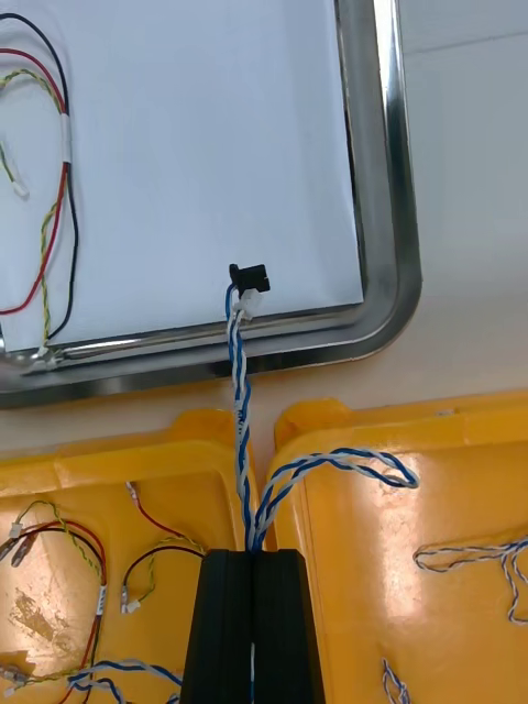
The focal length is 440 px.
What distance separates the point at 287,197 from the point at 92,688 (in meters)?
0.360

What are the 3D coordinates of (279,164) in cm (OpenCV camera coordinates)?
(1.3, -10.0, 23.1)

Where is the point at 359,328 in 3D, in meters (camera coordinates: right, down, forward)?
(0.055, -0.012, 0.228)

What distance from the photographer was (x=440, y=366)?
257 millimetres

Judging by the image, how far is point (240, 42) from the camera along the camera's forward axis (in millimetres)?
219

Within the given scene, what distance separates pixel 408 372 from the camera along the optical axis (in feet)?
0.846

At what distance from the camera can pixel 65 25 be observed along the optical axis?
0.219 meters

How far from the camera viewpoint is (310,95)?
0.733 feet

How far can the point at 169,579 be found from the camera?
288mm

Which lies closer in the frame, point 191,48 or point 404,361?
point 191,48

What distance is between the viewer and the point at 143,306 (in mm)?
248

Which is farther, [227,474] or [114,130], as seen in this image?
[114,130]

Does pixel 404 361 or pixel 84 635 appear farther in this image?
pixel 84 635

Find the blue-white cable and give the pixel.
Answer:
(237,364)

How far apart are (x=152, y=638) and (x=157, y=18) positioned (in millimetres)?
378

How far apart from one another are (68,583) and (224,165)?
0.284 metres

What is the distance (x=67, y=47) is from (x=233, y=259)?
136mm

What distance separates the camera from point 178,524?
27.9cm
